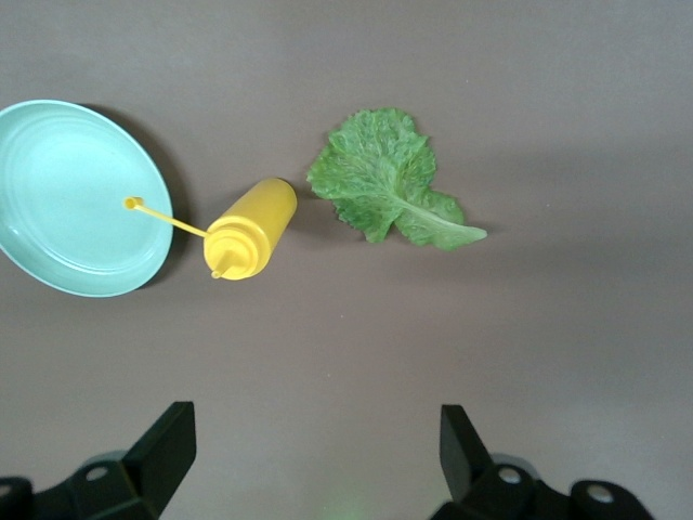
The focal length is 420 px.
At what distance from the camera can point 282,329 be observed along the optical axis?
1.583 ft

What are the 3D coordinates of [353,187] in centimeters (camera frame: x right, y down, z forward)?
(0.4, -6.9, 39.0)

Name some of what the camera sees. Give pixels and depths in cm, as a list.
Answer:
- lettuce [386, 180]: 38.7 cm
- mint-green plate [75, 195]: 42.7 cm

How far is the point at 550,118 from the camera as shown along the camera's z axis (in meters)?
0.380

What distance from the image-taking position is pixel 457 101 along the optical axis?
1.242 ft

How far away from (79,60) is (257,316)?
0.302m

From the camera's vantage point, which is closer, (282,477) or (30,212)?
(30,212)

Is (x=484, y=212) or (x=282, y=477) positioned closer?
(x=484, y=212)

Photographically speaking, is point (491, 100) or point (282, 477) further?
point (282, 477)

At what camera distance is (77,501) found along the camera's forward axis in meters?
0.096

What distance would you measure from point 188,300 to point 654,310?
51.2 centimetres

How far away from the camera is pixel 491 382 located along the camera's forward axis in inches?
19.51

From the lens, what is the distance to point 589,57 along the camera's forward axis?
14.15 inches

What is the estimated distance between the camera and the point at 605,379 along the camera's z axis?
48.6cm

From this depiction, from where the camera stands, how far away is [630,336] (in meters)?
0.462

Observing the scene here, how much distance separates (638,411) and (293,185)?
486mm

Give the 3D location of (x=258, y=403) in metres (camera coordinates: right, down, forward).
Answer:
(-0.115, 0.179, 0.527)

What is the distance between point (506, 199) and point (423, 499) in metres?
0.428
